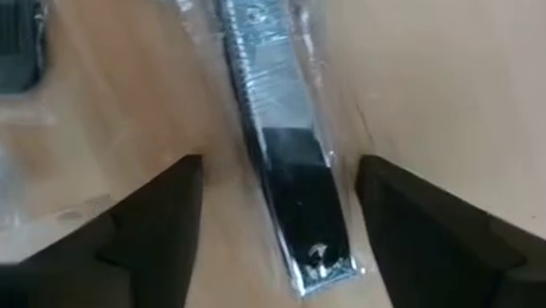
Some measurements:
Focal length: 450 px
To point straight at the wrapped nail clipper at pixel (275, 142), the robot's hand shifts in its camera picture up.
